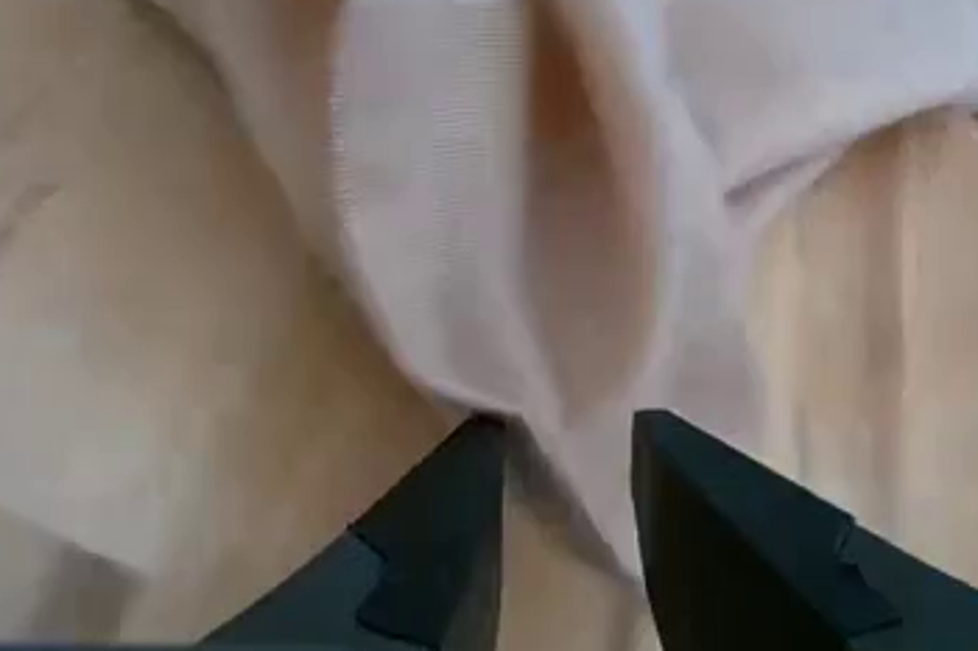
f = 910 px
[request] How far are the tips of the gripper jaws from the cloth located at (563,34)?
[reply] roughly 6.2 cm
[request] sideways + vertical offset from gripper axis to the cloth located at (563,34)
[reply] right 0.1 cm; up 4.6 cm
